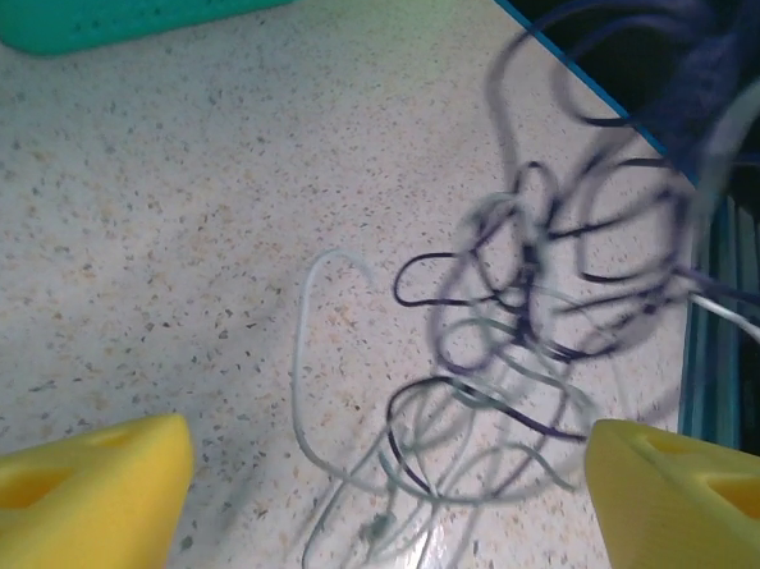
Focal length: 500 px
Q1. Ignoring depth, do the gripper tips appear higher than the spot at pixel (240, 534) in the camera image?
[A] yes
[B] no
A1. [A]

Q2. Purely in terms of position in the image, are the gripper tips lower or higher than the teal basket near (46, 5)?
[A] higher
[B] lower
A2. [B]

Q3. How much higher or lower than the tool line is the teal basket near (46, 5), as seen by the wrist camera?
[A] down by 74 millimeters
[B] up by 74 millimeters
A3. [B]

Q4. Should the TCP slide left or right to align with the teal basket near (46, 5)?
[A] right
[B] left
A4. [B]

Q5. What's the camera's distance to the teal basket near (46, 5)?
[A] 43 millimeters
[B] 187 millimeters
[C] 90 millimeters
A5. [B]

